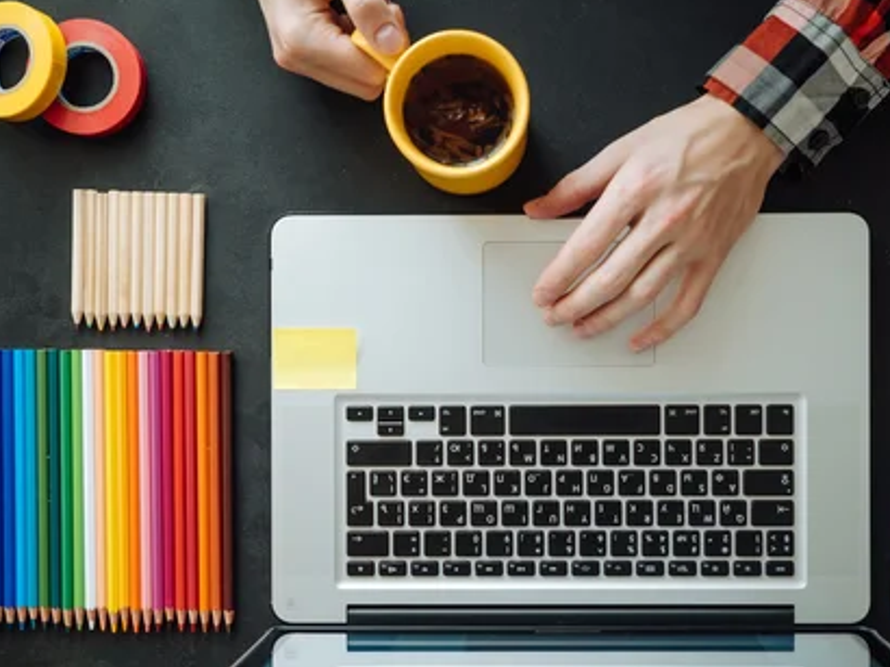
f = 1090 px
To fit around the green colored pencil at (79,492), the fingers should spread 0.3 inches.
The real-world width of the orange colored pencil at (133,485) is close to 0.3 inches.
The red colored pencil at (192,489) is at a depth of 27.0 inches.
